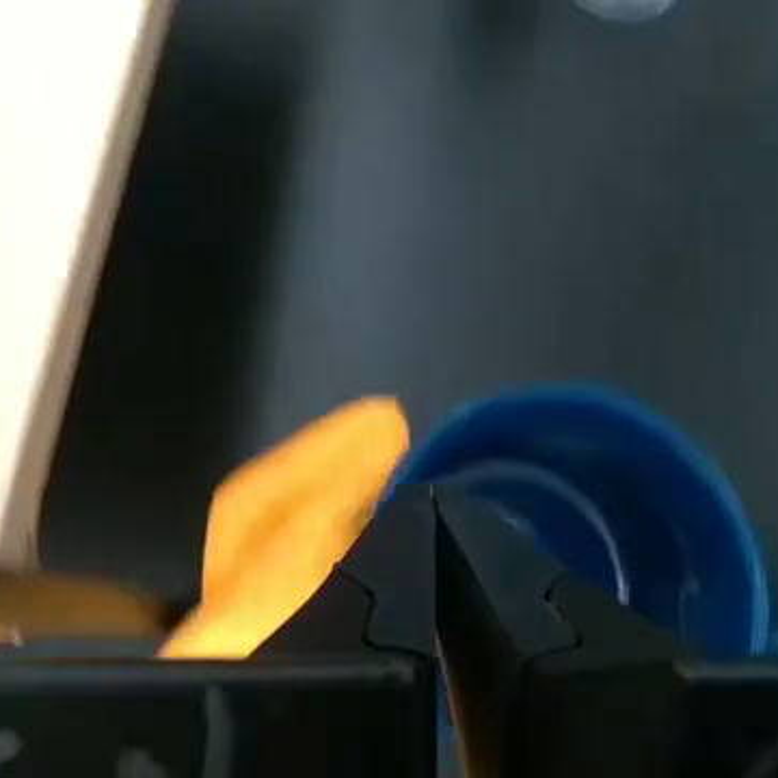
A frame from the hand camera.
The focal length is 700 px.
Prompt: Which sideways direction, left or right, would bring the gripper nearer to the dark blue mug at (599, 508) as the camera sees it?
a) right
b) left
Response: a)

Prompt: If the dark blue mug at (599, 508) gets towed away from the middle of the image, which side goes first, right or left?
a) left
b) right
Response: b)

